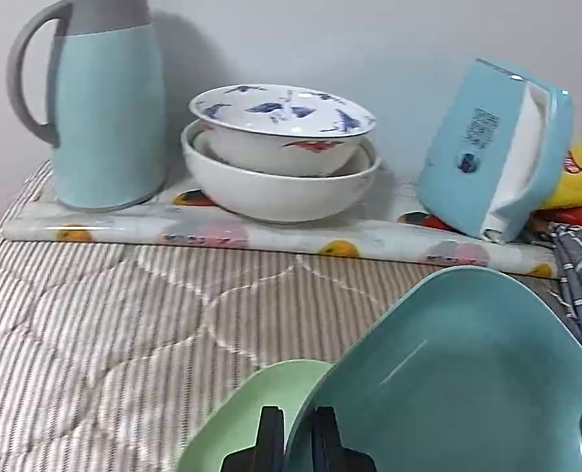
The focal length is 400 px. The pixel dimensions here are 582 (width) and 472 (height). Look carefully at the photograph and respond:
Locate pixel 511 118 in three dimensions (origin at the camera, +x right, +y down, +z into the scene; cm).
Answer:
(22.2, -13.2, 35.7)

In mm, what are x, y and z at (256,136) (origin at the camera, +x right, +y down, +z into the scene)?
(-28, -83, 323)

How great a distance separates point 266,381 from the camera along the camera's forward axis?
234mm

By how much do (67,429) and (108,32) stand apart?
1.035 ft

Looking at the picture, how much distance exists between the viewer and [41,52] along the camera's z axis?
0.39 m

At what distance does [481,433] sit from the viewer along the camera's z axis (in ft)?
0.44

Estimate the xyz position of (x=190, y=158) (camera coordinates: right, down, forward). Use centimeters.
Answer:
(-8.9, -7.1, 34.7)

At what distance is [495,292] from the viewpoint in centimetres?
15.3

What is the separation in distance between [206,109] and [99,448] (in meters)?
0.32

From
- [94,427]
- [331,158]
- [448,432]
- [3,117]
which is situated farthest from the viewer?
[3,117]

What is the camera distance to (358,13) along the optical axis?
41.8cm

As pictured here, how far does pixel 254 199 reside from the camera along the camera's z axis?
338mm

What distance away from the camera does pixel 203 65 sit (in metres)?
0.44

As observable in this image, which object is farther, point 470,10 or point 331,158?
point 470,10

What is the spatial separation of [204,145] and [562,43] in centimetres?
50.5

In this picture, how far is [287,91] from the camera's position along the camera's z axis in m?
0.46

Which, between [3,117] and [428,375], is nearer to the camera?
[428,375]

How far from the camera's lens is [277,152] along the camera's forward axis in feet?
1.08

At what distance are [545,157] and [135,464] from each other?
1.349ft

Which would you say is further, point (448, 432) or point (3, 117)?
point (3, 117)

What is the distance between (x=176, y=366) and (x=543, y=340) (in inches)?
9.13

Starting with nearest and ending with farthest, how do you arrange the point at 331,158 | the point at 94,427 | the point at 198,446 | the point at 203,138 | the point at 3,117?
the point at 198,446 → the point at 94,427 → the point at 331,158 → the point at 203,138 → the point at 3,117

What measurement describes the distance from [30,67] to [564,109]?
1.932 feet
